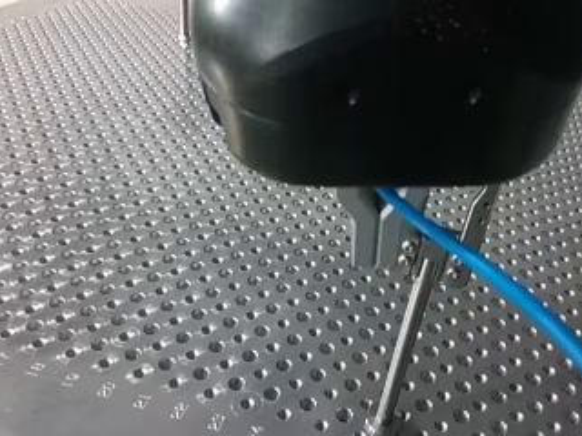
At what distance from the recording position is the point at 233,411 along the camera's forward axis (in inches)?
11.11

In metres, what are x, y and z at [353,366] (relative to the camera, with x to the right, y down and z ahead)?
(0.036, 0.085, 0.311)

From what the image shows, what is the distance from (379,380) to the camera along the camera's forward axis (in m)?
0.304

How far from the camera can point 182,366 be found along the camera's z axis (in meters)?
0.304

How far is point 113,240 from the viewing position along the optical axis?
388 mm

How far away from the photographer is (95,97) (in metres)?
0.569

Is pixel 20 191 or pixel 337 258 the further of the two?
pixel 20 191

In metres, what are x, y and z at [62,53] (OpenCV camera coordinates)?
(-0.255, -0.185, 0.651)

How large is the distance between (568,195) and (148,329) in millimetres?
382

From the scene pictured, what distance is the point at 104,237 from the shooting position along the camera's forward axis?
1.279 ft

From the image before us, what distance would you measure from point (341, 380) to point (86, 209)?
0.753 ft

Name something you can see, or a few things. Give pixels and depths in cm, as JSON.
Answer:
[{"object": "thin upright post", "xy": [401, 349], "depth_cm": 24.4}]

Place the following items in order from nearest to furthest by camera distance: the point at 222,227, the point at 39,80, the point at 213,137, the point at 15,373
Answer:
the point at 15,373
the point at 222,227
the point at 213,137
the point at 39,80

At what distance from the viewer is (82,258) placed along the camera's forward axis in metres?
0.369

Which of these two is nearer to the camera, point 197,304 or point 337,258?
point 197,304

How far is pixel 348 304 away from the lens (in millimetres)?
355

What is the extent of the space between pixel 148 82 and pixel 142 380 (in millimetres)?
399

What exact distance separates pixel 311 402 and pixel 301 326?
54 mm
